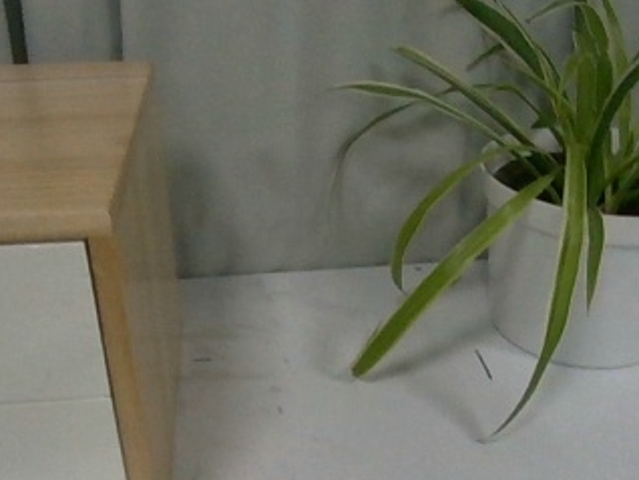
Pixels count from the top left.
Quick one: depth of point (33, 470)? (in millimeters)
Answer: Point (33, 470) sits about 376 millimeters away.
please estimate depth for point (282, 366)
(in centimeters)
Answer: 59.4 centimeters or so.
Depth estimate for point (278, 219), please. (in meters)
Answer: I'd estimate 0.686 meters.
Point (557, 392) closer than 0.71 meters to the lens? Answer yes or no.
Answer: yes
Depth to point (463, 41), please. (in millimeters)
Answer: Somewhere near 634 millimeters.
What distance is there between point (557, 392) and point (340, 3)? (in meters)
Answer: Close to 0.323 meters.
